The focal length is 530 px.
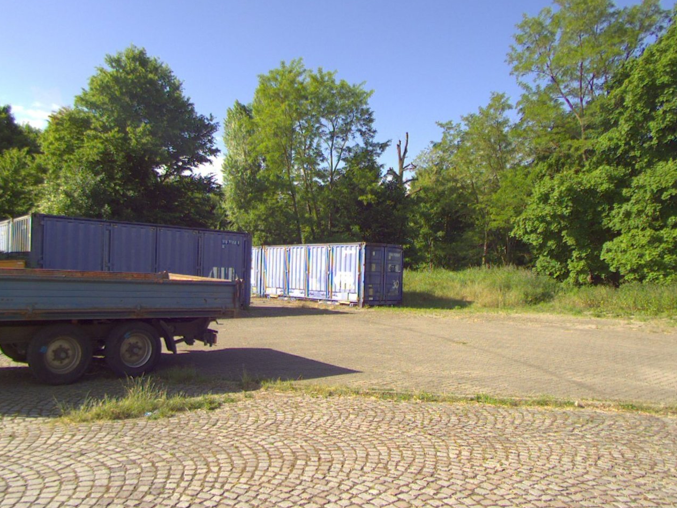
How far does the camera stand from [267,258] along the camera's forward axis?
26.6 m

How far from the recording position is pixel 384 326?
13562 millimetres

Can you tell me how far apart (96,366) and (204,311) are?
1730 millimetres

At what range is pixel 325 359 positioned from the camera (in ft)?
28.8

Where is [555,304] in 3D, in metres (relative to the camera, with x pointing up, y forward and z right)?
(-2.01, 22.60, 8.80)

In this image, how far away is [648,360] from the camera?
10.4 metres

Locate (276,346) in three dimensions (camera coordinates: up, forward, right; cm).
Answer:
(-165, 960, -116)

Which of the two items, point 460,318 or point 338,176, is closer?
point 460,318

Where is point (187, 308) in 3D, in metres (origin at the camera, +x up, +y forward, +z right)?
(-0.77, 7.51, -2.21)

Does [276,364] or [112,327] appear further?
[276,364]

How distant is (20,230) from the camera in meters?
13.7

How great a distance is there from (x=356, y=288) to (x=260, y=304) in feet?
16.4

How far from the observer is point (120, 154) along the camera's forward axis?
3128 cm

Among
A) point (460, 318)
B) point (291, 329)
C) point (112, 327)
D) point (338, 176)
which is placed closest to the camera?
point (112, 327)

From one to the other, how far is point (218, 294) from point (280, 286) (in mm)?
17825

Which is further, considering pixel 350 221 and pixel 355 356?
pixel 350 221

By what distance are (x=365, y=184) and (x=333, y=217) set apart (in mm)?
3563

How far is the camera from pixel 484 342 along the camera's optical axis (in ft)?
38.5

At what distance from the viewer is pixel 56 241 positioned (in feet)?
44.8

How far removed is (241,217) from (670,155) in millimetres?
51824

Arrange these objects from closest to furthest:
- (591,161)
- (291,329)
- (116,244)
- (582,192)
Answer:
(291,329) < (116,244) < (582,192) < (591,161)

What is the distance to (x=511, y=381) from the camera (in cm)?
768

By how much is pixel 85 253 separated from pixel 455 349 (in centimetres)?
1020
